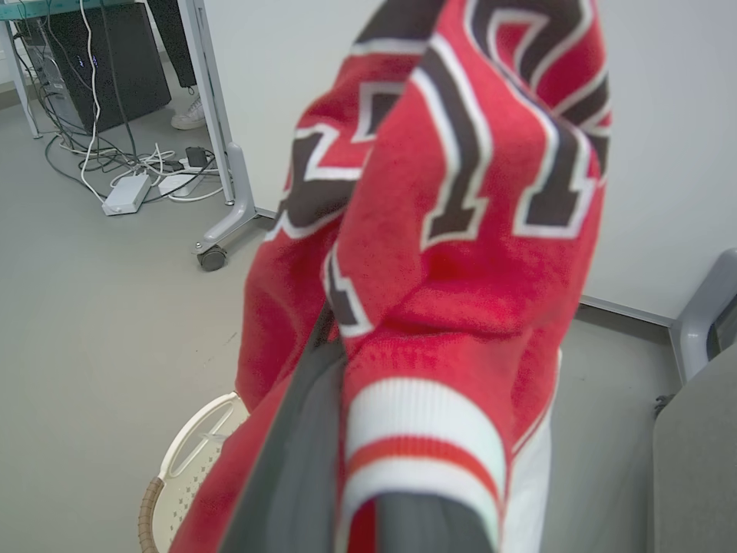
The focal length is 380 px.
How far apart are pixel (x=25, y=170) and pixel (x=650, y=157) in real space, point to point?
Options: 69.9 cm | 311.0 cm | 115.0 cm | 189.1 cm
189.1 cm

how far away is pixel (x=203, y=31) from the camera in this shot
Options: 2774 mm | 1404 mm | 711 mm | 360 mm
711 mm

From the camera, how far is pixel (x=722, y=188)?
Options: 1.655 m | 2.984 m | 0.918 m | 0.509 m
0.509 m

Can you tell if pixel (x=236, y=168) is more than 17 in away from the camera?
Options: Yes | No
Yes

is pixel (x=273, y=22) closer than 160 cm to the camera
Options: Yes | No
Yes

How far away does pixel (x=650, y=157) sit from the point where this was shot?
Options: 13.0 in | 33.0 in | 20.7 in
20.7 in

